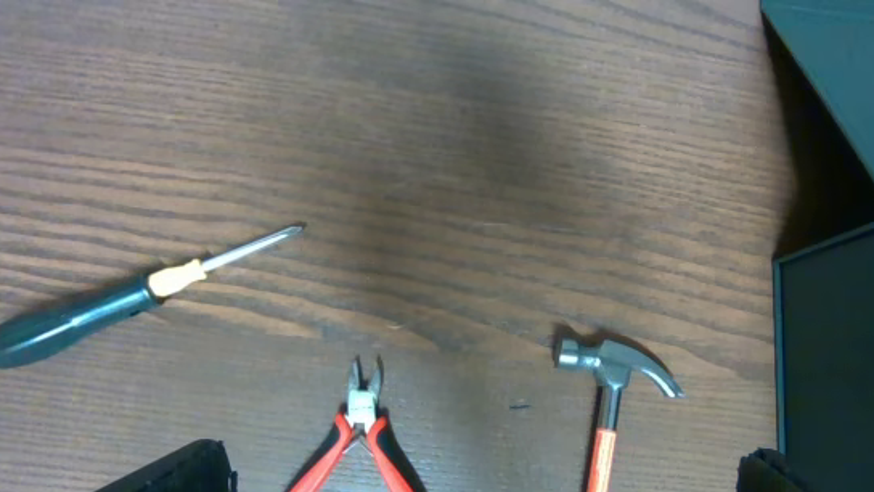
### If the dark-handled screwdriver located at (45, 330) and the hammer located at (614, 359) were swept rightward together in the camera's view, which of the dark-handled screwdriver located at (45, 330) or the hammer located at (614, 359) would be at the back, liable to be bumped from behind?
the dark-handled screwdriver

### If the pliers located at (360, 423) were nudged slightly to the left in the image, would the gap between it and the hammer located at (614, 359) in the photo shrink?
no

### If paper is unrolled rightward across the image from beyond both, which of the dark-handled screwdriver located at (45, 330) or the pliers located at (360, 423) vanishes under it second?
the pliers

